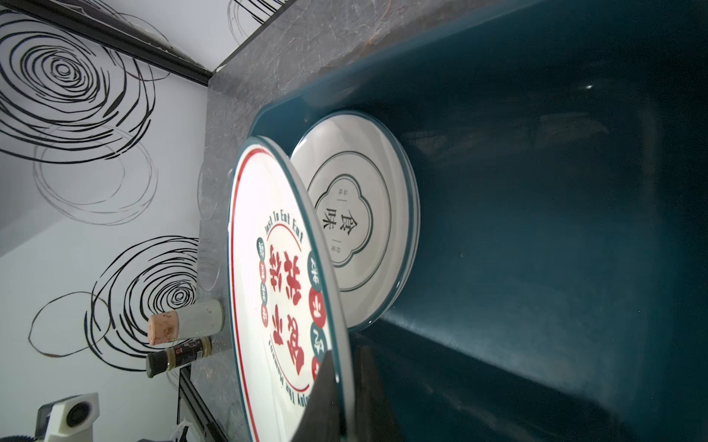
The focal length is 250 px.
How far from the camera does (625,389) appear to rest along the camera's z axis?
13.0 cm

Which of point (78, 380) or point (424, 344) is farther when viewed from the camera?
point (78, 380)

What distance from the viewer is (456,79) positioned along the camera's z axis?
0.545 ft

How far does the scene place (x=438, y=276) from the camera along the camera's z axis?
204mm

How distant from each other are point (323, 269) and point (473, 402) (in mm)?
184

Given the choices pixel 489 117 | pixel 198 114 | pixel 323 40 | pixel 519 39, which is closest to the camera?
pixel 519 39

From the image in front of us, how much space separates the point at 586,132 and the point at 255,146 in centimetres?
19.6

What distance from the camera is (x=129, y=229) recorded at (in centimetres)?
58.1

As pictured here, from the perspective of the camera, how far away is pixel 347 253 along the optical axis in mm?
239

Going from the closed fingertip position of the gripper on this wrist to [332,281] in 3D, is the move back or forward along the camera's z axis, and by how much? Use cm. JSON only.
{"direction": "back", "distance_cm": 2.0}

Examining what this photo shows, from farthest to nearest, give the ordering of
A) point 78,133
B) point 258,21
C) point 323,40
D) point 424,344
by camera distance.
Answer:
point 78,133 > point 258,21 > point 323,40 > point 424,344

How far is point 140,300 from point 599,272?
0.808m

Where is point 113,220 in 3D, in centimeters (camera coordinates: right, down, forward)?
(-52.8, 0.2, 55.9)

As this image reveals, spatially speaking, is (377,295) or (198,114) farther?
(198,114)

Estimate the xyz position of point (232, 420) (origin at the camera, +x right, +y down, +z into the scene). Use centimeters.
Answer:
(-20.8, 34.6, 45.3)

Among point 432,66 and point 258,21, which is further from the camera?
point 258,21

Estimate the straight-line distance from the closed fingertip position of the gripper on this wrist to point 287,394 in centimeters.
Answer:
9.9

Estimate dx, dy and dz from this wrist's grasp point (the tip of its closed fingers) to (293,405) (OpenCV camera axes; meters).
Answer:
(-0.032, 0.060, 0.062)

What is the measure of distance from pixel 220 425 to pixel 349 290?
0.484 metres

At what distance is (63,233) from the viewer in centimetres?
50.6

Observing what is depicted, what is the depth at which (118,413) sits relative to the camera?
1.904 ft

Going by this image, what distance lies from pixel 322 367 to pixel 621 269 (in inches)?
6.56

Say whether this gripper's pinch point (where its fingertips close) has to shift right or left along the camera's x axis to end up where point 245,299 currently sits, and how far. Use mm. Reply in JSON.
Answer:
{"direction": "left", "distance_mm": 88}

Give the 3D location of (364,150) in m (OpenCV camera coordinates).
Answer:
(0.017, -0.058, 0.222)

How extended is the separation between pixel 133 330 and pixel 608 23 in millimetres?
860

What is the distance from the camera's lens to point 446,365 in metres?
0.196

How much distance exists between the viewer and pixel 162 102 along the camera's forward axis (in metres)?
0.614
